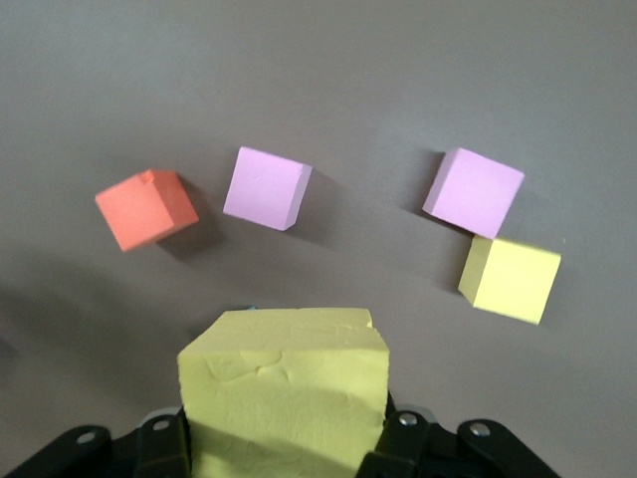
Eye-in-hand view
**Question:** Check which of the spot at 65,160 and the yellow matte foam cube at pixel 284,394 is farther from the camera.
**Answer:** I think the spot at 65,160.

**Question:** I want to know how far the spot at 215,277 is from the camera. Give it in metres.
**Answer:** Roughly 0.429 metres.

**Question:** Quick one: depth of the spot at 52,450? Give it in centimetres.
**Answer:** It's roughly 10.0 centimetres from the lens.

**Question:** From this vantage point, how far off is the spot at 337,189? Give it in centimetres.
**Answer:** The depth is 39.8 centimetres.

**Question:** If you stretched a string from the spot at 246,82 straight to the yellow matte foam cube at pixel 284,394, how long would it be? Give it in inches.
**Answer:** Straight line: 14.0 inches.

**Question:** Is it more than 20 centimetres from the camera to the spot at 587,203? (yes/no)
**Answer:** Yes.

